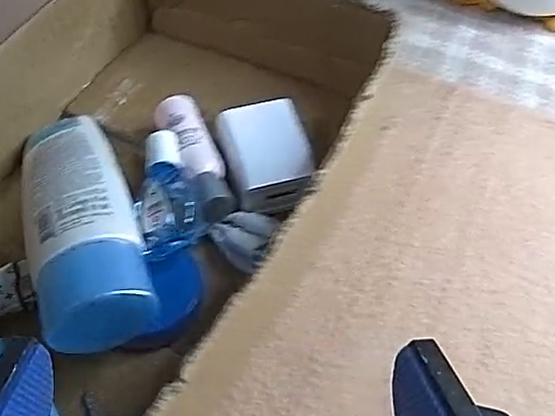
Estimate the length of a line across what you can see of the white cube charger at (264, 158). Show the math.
Actual size ≈ 3.9 cm
Edges: (228, 171), (310, 143)
Size in pixels = √((310 - 228)² + (171 - 143)²) = 87 px
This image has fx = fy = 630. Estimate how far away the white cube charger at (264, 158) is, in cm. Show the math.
Distance from the camera = focal length · actual size / size in pixels = 630 · 3.9 / 87 = 28.2 cm
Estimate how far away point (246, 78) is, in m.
0.339
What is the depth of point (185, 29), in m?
0.362
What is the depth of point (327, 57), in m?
0.316
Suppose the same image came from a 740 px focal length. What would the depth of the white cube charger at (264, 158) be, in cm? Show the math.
Distance from the camera = focal length · actual size / size in pixels = 740 · 3.9 / 87 = 33.2 cm
